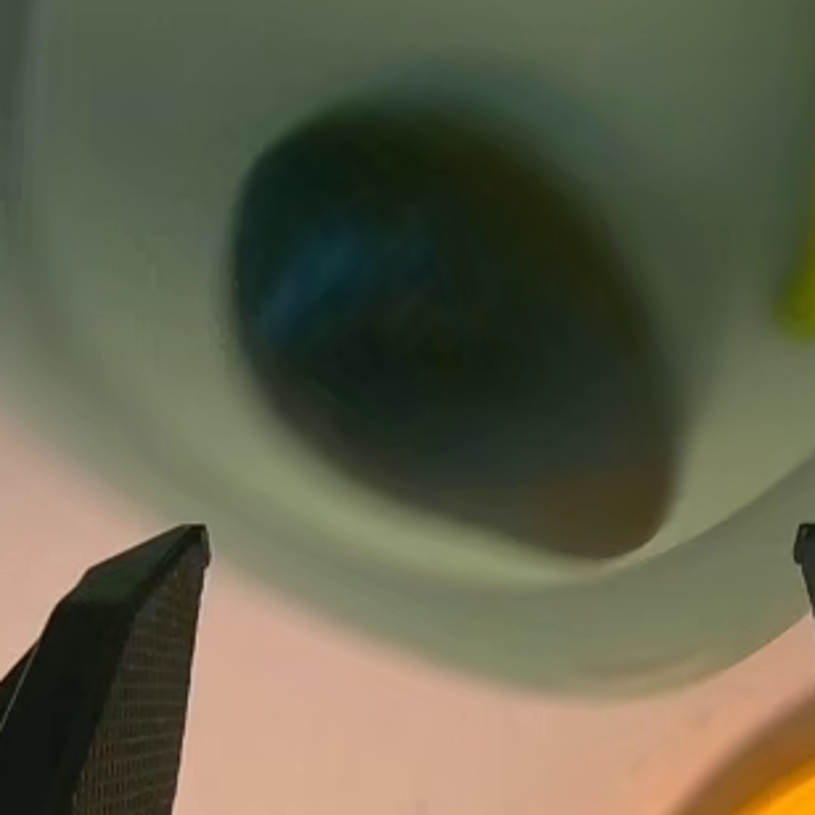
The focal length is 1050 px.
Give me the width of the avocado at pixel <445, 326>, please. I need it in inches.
I'd estimate 3.7 inches.
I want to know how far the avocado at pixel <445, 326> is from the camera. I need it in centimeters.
I'd estimate 20.9 centimeters.
